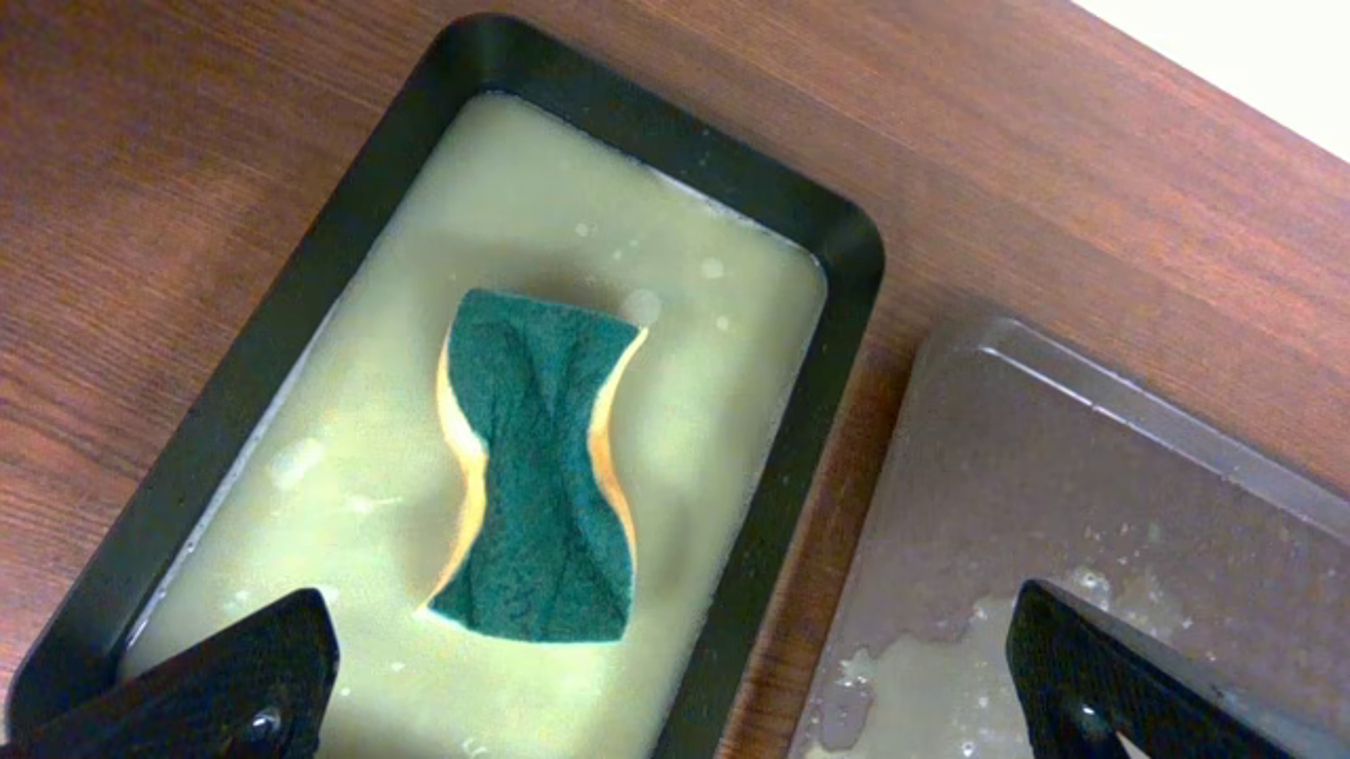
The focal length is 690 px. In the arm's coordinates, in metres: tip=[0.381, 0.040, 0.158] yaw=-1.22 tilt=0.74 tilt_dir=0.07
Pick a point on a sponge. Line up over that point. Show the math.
Sponge: at (536, 578)
Going straight down, the gripper lands at: (572, 582)
Error right in the image ≈ -0.011 m
Error up in the image ≈ 0.001 m
Image right, in the arm's axes = (cos(yaw), sin(yaw)) = (cos(-1.22), sin(-1.22)) = (0.344, -0.939)
Image up, in the arm's axes = (-sin(yaw), cos(yaw)) = (0.939, 0.344)
Move = error right × image right + error up × image up = -0.011 × (0.344, -0.939) + 0.001 × (0.939, 0.344) = (-0.003, 0.011) m
New position = tip + move = (0.381, 0.040) + (-0.003, 0.011) = (0.378, 0.051) m
Length of the move = √((-0.003)² + 0.011²) = 0.011 m
Lined up already (within 0.02 m)? 0.011 < 0.02, so yes
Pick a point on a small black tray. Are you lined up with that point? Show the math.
Small black tray: at (490, 55)
Going straight down, the gripper lands at: (572, 582)
Error right in the image ≈ -0.041 m
Error up in the image ≈ 0.198 m
Image right, in the arm's axes = (cos(yaw), sin(yaw)) = (cos(-1.22), sin(-1.22)) = (0.344, -0.939)
Image up, in the arm's axes = (-sin(yaw), cos(yaw)) = (0.939, 0.344)
Move = error right × image right + error up × image up = -0.041 × (0.344, -0.939) + 0.198 × (0.939, 0.344) = (0.172, 0.107) m
New position = tip + move = (0.381, 0.040) + (0.172, 0.107) = (0.553, 0.147) m
Length of the move = √(0.172² + 0.107²) = 0.203 m
Lined up (within 0.02 m)? 0.203 ≥ 0.02, so no
